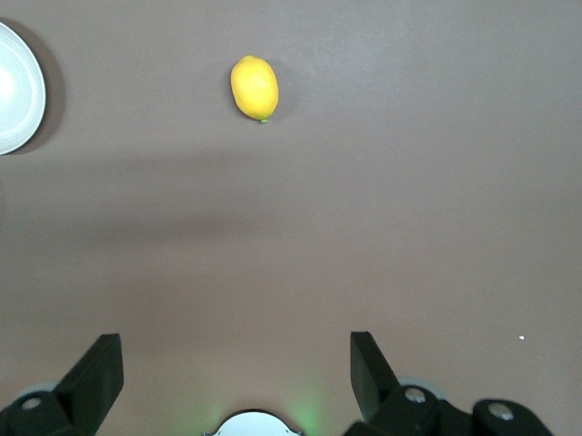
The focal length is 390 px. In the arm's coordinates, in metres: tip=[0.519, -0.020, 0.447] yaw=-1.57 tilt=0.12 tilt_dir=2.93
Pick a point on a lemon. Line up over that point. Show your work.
Lemon: at (254, 84)
Spot straight below the gripper: (260, 167)
Gap right in the picture ~ -0.004 m
Gap up in the picture ~ 0.120 m
Picture right, in the arm's axes = (cos(yaw), sin(yaw)) = (cos(-1.57), sin(-1.57)) = (0.001, -1.000)
Picture up, in the arm's axes = (-sin(yaw), cos(yaw)) = (1.000, 0.001)
Move = gap right * picture right + gap up * picture up = -0.004 * (0.001, -1.000) + 0.120 * (1.000, 0.001) = (0.120, 0.004) m
Goal = tip + move = (0.519, -0.020) + (0.120, 0.004) = (0.639, -0.016) m
Length of the move = sqrt(0.120**2 + 0.004**2) = 0.120 m
Lined up before the move (within 0.02 m)? 0.120 >= 0.02, so no
